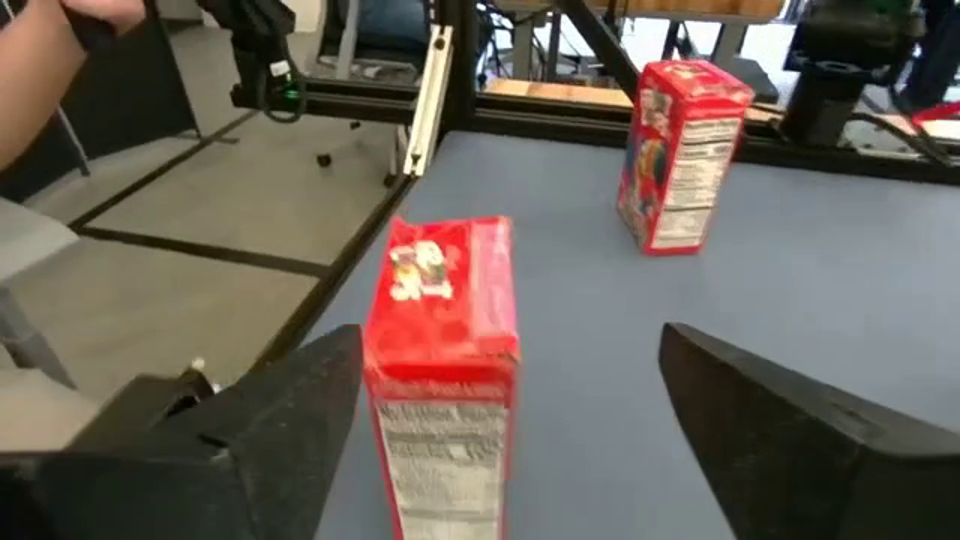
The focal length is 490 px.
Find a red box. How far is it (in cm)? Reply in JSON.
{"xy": [695, 102], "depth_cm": 28.8}
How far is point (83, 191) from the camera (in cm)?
214.6
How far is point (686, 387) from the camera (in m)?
0.098
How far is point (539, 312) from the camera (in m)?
0.312
